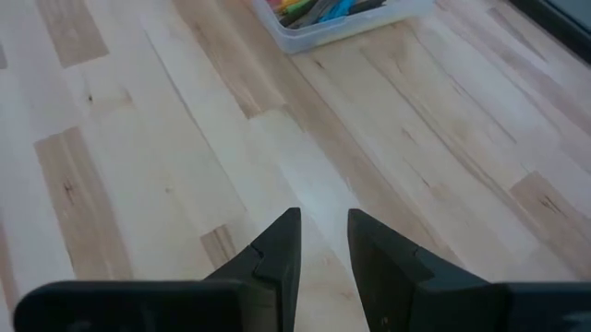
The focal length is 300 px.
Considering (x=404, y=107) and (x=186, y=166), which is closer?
(x=186, y=166)

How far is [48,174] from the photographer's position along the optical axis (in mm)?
255

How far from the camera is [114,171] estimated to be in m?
0.261

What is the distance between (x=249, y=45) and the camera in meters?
0.337

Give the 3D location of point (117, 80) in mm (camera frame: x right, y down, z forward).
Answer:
(-181, -89, 302)

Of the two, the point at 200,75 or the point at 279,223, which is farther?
the point at 200,75

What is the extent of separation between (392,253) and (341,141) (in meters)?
0.226

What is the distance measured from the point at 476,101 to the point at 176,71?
0.322 m

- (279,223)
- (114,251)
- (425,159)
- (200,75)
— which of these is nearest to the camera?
(279,223)

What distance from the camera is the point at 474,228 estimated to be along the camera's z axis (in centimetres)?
26.5

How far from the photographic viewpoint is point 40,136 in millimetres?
269

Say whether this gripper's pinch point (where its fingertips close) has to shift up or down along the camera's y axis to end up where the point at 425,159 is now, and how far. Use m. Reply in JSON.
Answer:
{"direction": "up", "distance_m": 0.028}

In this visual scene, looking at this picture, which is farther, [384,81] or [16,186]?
[384,81]

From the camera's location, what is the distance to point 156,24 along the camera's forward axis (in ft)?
1.112

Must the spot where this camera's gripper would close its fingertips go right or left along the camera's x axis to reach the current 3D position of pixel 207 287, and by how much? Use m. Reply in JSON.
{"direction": "left", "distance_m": 0.021}

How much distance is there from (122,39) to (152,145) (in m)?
0.143

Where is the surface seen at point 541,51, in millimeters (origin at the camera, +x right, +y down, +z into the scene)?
(303, -146, 371)

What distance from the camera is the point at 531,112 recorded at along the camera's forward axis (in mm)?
328

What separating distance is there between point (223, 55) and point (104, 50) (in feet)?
0.411

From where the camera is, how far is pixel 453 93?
1.082 ft

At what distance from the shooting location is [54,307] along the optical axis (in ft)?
0.119

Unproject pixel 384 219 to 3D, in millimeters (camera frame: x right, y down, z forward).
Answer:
(76, 44, 262)

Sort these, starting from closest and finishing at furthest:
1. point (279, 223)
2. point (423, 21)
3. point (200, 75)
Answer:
point (279, 223) → point (200, 75) → point (423, 21)

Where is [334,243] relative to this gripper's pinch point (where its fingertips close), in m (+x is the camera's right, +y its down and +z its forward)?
(0.020, 0.044, 0.140)

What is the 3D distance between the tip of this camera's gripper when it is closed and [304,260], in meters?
0.144

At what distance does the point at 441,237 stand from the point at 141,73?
0.329 meters

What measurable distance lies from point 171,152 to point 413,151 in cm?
22.8
